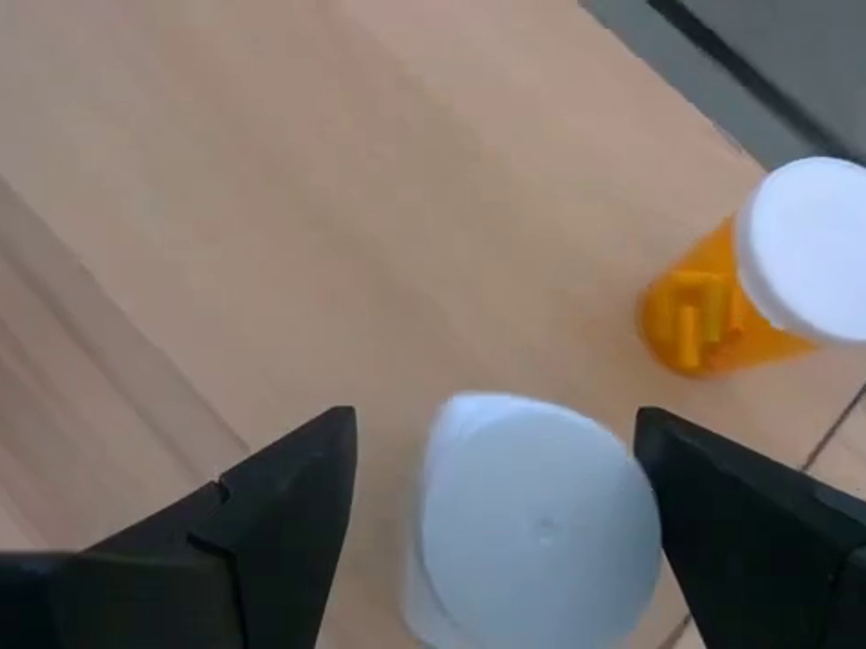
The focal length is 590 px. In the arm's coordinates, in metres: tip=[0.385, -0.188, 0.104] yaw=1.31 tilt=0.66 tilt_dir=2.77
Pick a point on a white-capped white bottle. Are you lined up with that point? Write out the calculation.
White-capped white bottle: pixel (534, 514)
Where the gripper would land, going straight down: (505, 425)
Offset right in the image ≈ 0.001 m
Offset up in the image ≈ -0.015 m
Image right, in the arm's axes = (cos(yaw), sin(yaw)) = (cos(1.31), sin(1.31)) = (0.258, 0.966)
Image up, in the arm's axes = (-sin(yaw), cos(yaw)) = (-0.966, 0.258)
Move = offset right × image right + offset up × image up = 0.001 × (0.258, 0.966) + (-0.015) × (-0.966, 0.258) = (0.015, -0.003) m
Target = tip + move = (0.385, -0.188) + (0.015, -0.003) = (0.400, -0.191) m
Distance to move = √(0.015² + (-0.003)²) = 0.015 m
Lined up (within 0.02 m)? 0.015 < 0.02, so yes
